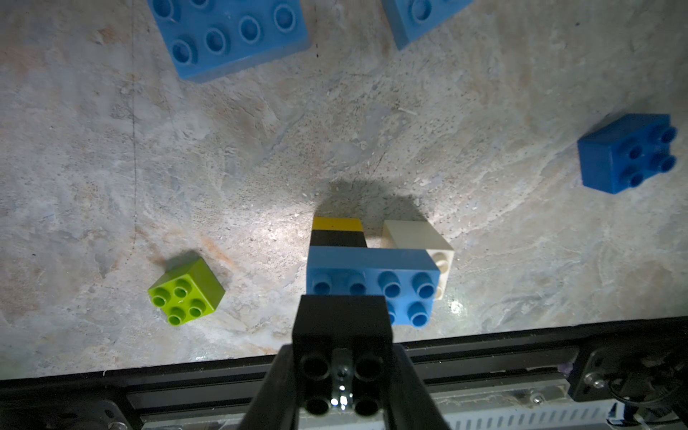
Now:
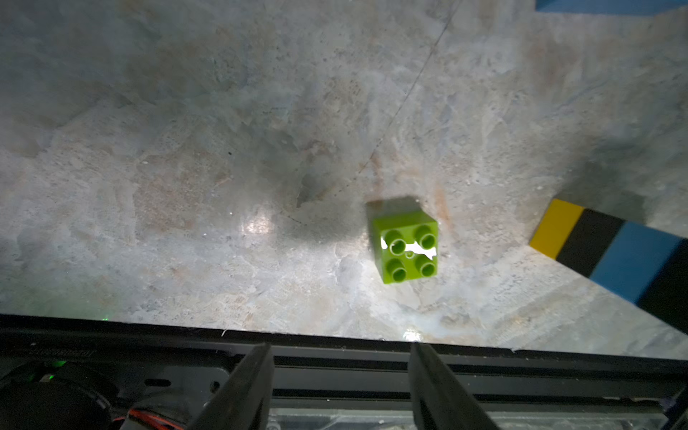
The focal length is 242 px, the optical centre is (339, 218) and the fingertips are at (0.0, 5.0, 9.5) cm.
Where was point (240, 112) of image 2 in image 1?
[24, 226]
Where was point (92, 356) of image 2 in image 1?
[20, 404]
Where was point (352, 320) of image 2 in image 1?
[196, 348]
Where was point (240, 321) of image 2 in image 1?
[112, 363]
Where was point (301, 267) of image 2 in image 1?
[133, 318]
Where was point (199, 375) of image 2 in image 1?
[94, 407]
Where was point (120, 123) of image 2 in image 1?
out of view
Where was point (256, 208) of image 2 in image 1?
[75, 286]
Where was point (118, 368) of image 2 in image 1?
[39, 410]
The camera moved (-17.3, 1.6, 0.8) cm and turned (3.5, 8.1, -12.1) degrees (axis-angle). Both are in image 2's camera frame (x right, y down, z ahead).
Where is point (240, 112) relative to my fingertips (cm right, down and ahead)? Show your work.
In image 1: (24, 226)
Lens distortion: small
With the camera's turn undone = (24, 226) rotated by (-3.5, -8.1, 12.1) degrees = (-82, 159)
Shift in x = -82 − 240 = -322 px
Pixels from centre = -82 − 339 = -421 px
Depth = (focal length × move right − pixels from centre × move ahead) ÷ shift = (242 × (-17.3) − (-421) × 0.8) ÷ (-322) = (-4186.6 − (-336.8)) ÷ (-322) = -3849.8 ÷ (-322) = 12.0 cm
Right of the camera ≈ -5.0 cm
Down from the camera ≈ -5.0 cm
From the fingertips = (right, down, depth) − fingertips = (-5.0, -5.0, 12.0) − (0.0, 5.0, 9.5) = (-5.0, -10.0, 2.5) cm
Between the fingers? no
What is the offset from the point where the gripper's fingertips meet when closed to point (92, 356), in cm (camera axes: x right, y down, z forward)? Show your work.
In image 1: (20, 404)
Lens distortion: small
With the camera's turn undone = (20, 404) rotated by (-3.5, -8.1, 12.1) degrees = (-167, 383)
Shift in x = -167 − 92 = -259 px
Pixels from centre = -167 − 339 = -506 px
Depth = (focal length × move right − pixels from centre × move ahead) ÷ shift = (242 × (-17.3) − (-506) × 0.8) ÷ (-259) = (-4186.6 − (-404.8)) ÷ (-259) = -3781.8 ÷ (-259) = 14.6 cm
Right of the camera ≈ -15.1 cm
Down from the camera ≈ 7.8 cm
From the fingertips = (right, down, depth) − fingertips = (-15.1, 7.8, 14.6) − (0.0, 5.0, 9.5) = (-15.1, 2.8, 5.1) cm
Between the fingers? no
